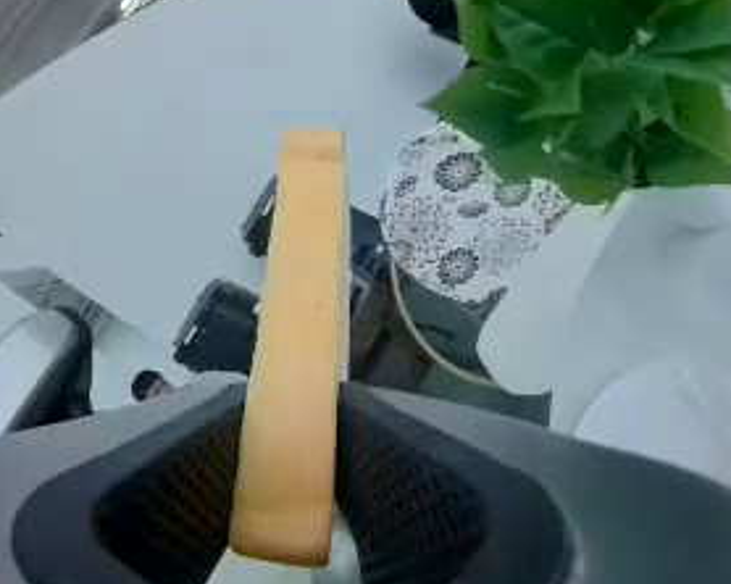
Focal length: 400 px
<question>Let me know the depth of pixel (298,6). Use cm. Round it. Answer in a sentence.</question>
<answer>In this image, the depth of pixel (298,6) is roughly 281 cm.</answer>
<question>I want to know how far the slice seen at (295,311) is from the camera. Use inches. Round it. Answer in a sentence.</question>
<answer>The z-distance from the camera to the slice seen at (295,311) is 4 in.</answer>
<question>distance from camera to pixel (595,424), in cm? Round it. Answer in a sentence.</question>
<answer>Measured from the camera, pixel (595,424) is 33 cm away.</answer>
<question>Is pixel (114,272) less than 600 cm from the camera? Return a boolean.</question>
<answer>True</answer>
